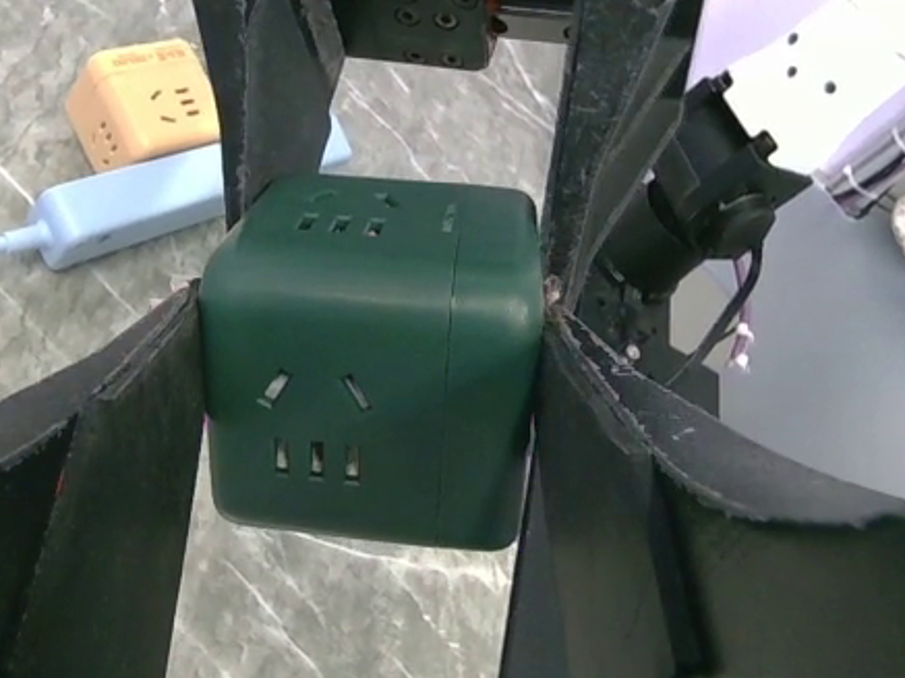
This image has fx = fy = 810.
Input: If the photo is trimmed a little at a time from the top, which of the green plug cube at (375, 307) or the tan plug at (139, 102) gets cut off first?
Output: The tan plug
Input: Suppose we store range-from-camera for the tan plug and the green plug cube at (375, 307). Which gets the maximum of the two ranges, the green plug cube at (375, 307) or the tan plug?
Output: The tan plug
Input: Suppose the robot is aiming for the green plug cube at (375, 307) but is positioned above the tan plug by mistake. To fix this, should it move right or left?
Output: Right
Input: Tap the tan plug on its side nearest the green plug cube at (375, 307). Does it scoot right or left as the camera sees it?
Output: Left
